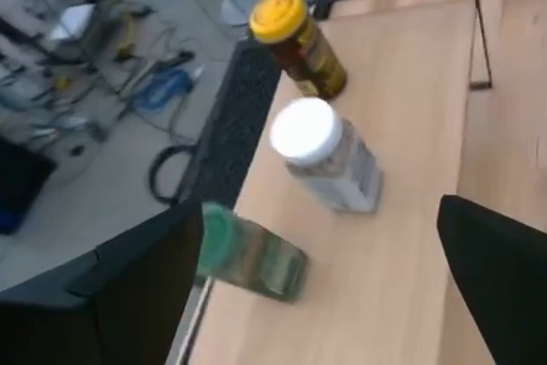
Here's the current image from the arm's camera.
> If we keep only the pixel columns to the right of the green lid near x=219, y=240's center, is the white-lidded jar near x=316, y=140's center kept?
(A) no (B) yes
(B) yes
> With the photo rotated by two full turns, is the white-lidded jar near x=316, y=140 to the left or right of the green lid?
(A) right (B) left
(A) right
